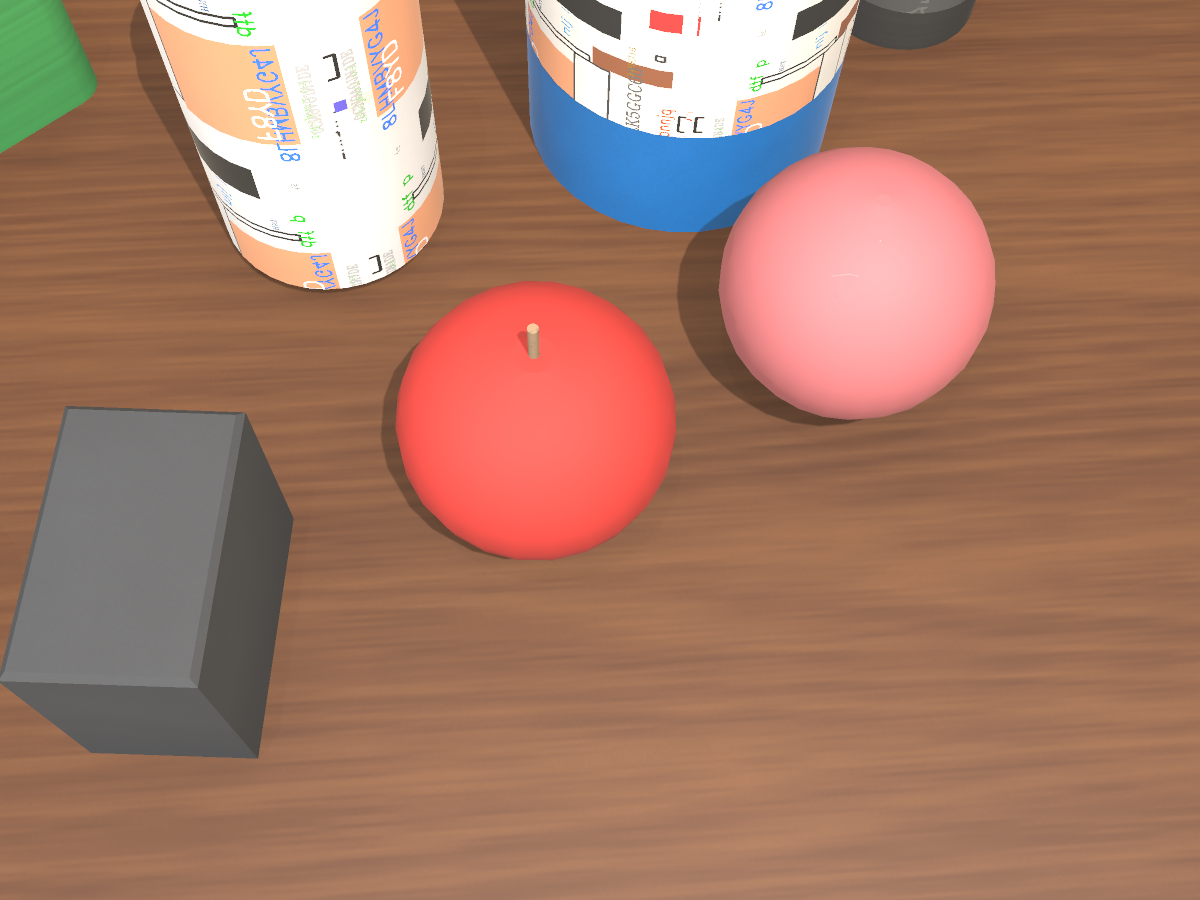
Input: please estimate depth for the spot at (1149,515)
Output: 33.4 cm
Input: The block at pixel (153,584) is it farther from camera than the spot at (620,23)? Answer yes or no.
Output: No
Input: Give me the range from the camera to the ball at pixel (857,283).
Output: 29.1 cm
